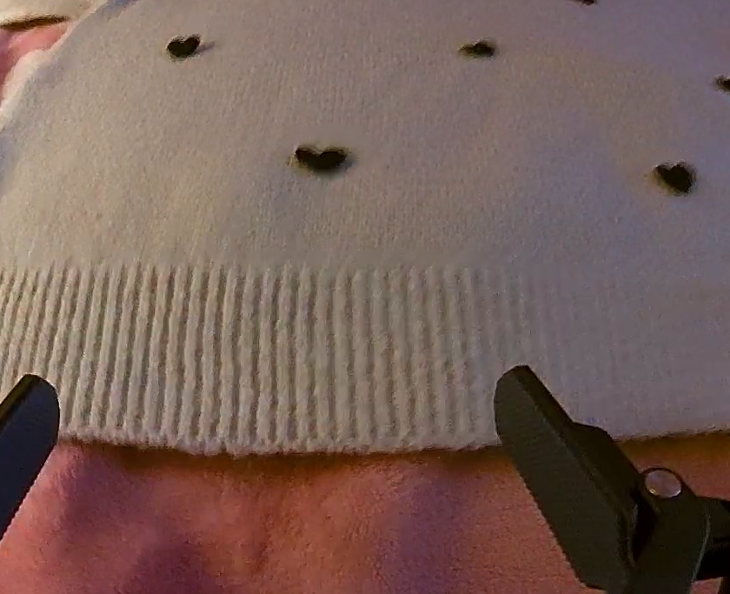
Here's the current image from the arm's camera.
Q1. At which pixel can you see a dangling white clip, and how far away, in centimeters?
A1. There isn't a dangling white clip in this view.

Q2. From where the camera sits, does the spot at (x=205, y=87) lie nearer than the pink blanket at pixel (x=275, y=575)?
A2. no

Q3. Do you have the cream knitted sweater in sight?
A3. yes

